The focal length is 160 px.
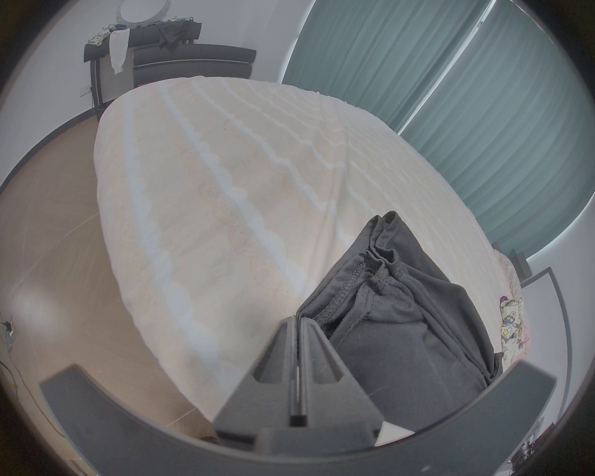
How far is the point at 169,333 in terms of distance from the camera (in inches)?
2.71

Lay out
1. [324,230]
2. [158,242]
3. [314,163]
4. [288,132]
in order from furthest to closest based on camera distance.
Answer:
[288,132], [314,163], [324,230], [158,242]

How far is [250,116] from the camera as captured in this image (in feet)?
0.77

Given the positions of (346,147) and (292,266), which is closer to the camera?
(292,266)

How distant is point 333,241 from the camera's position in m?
0.15

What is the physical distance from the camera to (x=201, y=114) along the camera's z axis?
7.47 inches

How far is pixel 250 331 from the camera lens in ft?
0.29

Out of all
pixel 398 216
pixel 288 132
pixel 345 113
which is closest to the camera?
pixel 398 216

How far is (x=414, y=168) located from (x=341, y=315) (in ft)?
2.16

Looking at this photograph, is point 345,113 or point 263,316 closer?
point 263,316

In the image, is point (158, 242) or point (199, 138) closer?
point (158, 242)

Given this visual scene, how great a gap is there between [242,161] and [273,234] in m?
0.10

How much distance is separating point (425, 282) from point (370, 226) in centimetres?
9.6

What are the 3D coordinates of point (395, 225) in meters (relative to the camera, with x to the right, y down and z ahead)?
(0.118, -0.015, 0.175)

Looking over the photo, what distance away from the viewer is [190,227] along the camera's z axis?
0.346 ft

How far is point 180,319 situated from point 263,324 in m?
0.05

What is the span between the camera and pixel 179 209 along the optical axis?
0.355 ft

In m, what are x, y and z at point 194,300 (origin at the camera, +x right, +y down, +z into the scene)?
(-0.063, 0.038, 0.084)

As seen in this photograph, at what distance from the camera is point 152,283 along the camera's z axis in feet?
0.26

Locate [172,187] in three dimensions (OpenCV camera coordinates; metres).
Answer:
(-0.108, -0.044, 0.114)

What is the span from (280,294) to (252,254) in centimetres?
3.5

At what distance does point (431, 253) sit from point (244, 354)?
0.30 metres

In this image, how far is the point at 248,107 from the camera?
25.5 cm
